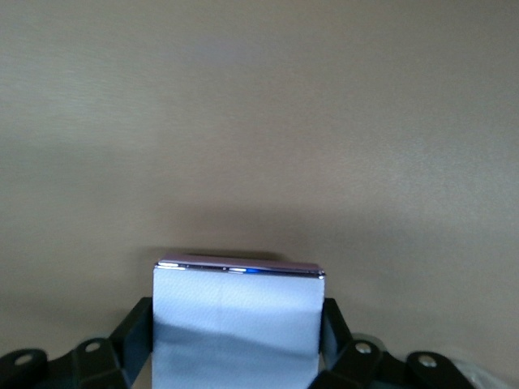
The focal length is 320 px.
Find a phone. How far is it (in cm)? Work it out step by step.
Location: (237, 322)
Opposite edges: (153, 321), (320, 323)
Span in pixels = sqrt((320 - 153)^2 + (323 - 321)^2) = 167 px
Real span: about 7.3 cm
Depth = focal length * real span / span in pixels = 320 * 7.3 / 167 = 14.0 cm
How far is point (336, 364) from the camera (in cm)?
10.0
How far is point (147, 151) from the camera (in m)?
0.153
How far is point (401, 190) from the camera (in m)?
0.168
